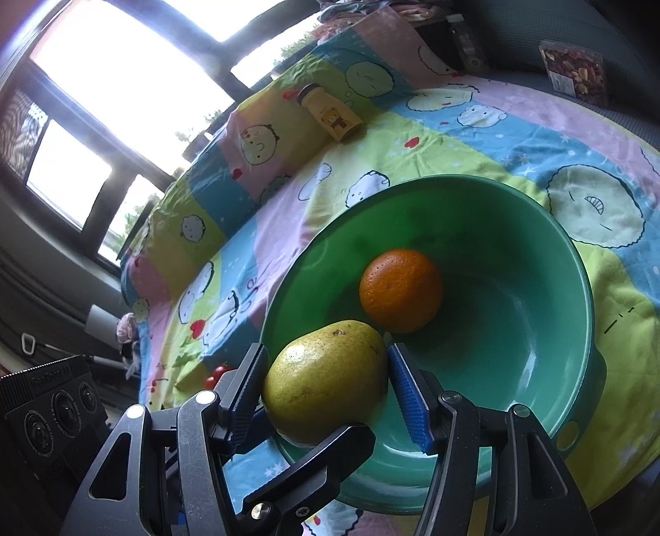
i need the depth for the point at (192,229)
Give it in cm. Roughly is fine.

Roughly 58 cm from the viewpoint.

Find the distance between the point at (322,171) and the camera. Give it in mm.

Depth: 404 mm.

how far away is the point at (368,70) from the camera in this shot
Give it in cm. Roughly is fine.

Roughly 42 cm.

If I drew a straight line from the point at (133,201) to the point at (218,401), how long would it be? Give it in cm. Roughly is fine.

Close to 149 cm.

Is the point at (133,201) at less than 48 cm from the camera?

No.

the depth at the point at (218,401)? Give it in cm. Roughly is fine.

I'd estimate 7 cm.

